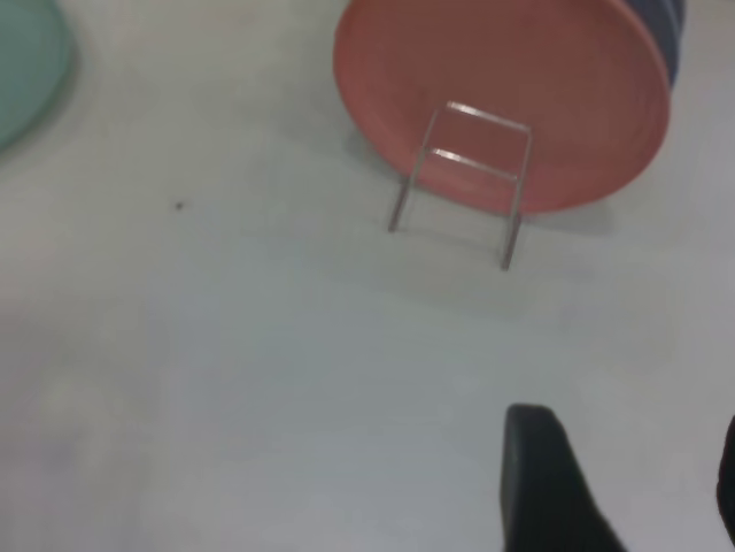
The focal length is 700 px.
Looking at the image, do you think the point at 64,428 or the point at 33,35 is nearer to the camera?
the point at 64,428

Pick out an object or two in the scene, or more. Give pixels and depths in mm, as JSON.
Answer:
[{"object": "rack", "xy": [474, 163], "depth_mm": 489}]

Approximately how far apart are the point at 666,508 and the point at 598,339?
109mm

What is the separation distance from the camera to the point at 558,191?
469mm

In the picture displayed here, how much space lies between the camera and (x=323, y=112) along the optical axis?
21.37 inches

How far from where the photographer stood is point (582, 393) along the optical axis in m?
0.448

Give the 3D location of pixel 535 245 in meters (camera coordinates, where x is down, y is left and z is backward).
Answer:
(-0.026, -0.123, -0.494)

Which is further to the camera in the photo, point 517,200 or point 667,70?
point 517,200

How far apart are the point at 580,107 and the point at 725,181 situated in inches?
6.61

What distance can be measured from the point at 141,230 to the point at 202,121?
102mm

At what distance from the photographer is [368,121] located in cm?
48.6

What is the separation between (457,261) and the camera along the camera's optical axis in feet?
1.603

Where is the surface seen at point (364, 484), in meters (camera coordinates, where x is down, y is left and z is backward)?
(0.122, -0.002, -0.423)

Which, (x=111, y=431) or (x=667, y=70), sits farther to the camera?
(x=111, y=431)

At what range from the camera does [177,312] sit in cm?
47.0

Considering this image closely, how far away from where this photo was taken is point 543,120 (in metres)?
0.446

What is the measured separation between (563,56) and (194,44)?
1.012ft

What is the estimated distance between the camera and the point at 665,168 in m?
0.523
